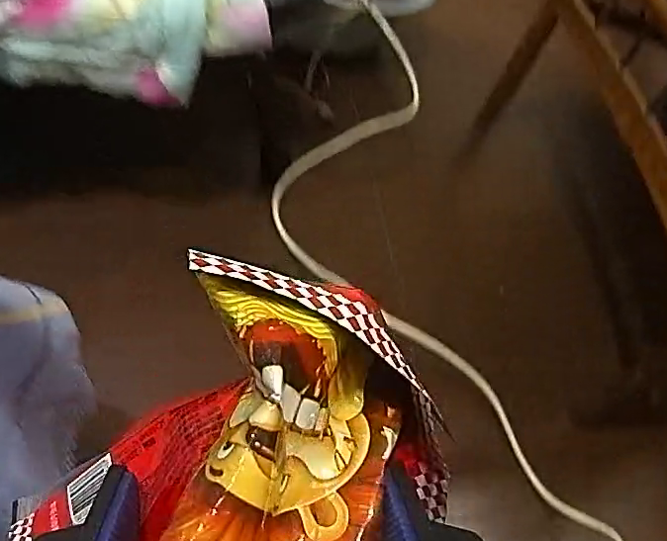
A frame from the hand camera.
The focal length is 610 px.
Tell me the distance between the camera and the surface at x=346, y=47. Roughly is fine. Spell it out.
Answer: Ninety-three centimetres.
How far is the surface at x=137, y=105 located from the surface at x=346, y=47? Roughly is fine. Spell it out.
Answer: Thirty-four centimetres.
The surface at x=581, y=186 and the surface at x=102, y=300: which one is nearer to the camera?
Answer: The surface at x=102, y=300.
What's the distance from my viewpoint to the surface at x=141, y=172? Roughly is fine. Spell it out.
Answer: Seventy-seven centimetres.
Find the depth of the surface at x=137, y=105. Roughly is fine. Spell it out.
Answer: Eighty-three centimetres.
